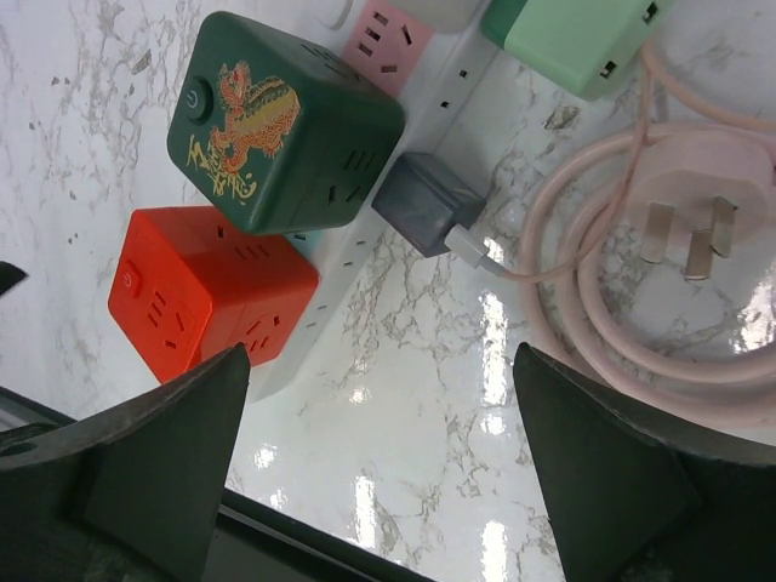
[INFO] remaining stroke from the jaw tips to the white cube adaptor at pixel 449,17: 9.5cm
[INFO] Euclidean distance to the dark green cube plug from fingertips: 7.3cm
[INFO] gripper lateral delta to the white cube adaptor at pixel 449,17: right by 2.4cm
